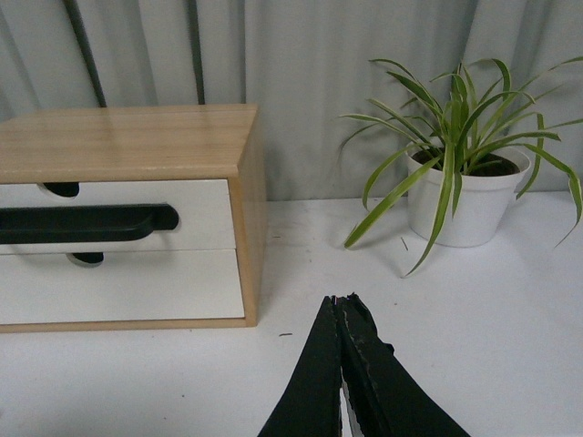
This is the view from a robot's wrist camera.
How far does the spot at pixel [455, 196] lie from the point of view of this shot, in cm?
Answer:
~45.7 centimetres
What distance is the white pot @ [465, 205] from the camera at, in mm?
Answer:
~520 millimetres
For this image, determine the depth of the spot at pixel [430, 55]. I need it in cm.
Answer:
~57.4 centimetres
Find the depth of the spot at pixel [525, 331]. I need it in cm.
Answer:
~42.4 centimetres
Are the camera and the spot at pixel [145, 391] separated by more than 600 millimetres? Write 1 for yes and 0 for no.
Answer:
0
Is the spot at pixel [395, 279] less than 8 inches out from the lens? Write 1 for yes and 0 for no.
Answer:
0
